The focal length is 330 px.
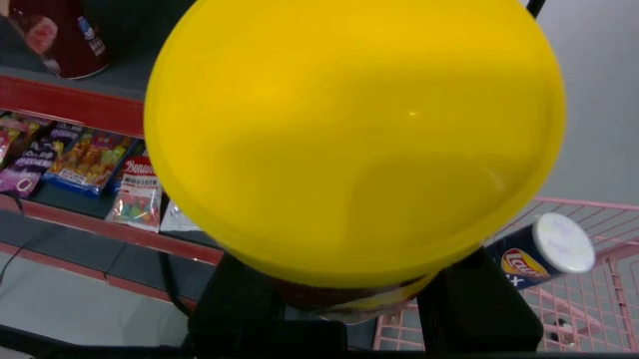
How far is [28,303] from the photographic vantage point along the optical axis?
44.18 inches

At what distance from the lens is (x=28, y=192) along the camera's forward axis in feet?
2.476

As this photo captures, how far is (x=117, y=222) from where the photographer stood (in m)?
0.712

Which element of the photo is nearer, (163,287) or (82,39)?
(82,39)

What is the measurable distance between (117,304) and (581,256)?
1.257m

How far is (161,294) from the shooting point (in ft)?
3.426

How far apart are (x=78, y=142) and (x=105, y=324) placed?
63.7cm

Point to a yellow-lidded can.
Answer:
(355, 130)

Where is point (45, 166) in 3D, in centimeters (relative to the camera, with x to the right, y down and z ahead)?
(-65.6, -3.9, 78.9)

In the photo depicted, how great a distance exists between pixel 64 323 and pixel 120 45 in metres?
1.135

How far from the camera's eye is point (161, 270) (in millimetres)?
1064

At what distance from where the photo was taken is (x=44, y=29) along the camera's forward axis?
280 mm

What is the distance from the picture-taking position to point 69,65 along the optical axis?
311 mm

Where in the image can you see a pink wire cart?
(599, 309)

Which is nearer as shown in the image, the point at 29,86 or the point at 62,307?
the point at 29,86

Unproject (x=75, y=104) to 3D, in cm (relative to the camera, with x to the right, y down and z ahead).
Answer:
(-25.0, -8.1, 33.8)

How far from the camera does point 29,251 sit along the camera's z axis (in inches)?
44.18

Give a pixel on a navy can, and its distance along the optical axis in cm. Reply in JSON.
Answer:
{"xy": [545, 253], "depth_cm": 35.2}

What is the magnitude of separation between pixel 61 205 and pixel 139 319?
1.704ft
